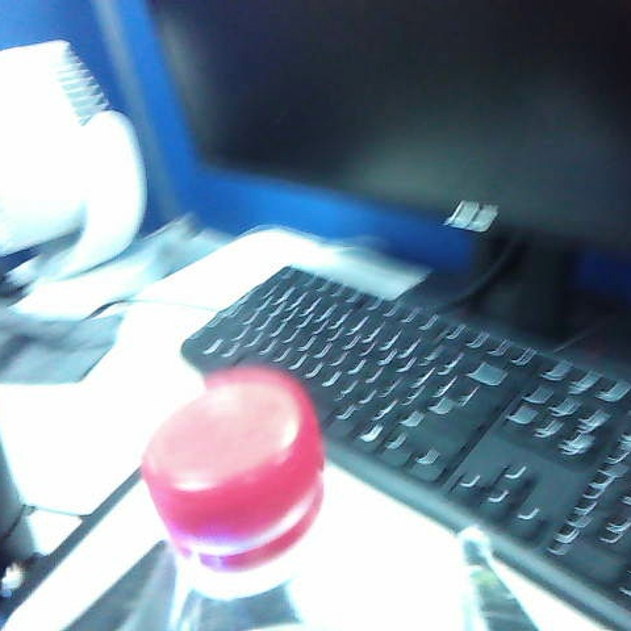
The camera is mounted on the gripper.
[request] how much the gripper must go left-right, up-down and front-back for touching the dark monitor?
[reply] It's 0.123 meters right, 0.007 meters up and 0.235 meters forward.
[request] how much the gripper must go left-right, up-down and front-back for touching the small round red cap?
[reply] It's 0.013 meters left, 0.011 meters up and 0.007 meters forward.
